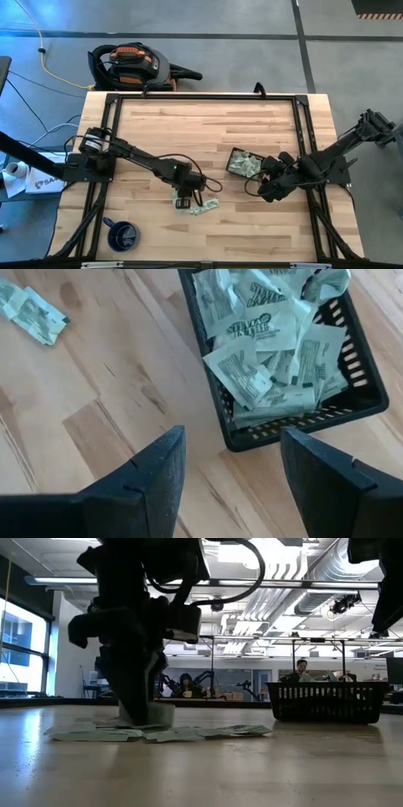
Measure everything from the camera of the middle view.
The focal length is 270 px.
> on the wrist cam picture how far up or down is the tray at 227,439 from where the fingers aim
Down: 3.7 cm
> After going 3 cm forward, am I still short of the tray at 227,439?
Yes
